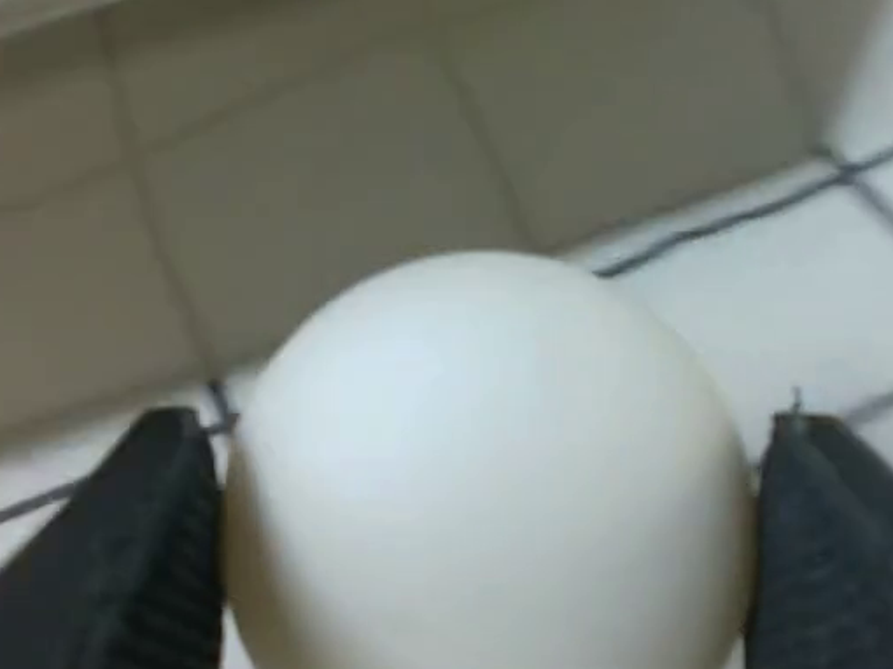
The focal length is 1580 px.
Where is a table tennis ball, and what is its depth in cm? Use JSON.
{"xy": [487, 475], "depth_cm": 10.6}
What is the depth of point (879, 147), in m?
0.228
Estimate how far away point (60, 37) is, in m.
0.129
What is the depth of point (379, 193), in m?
0.171
